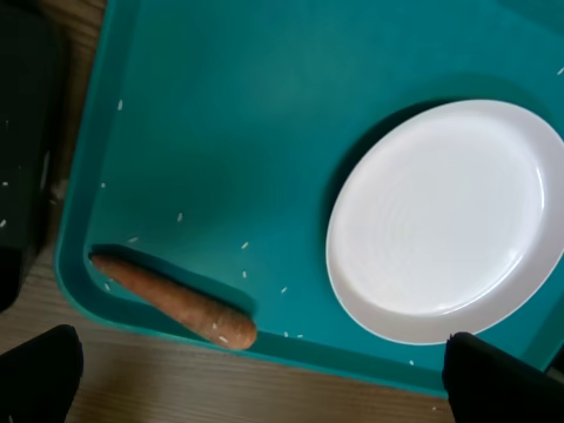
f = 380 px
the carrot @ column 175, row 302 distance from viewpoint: 26 cm
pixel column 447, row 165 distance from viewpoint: 28 cm
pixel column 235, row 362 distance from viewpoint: 31 cm
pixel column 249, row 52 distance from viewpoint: 23 cm
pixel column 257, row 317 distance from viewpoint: 30 cm
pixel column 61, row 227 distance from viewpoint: 23 cm
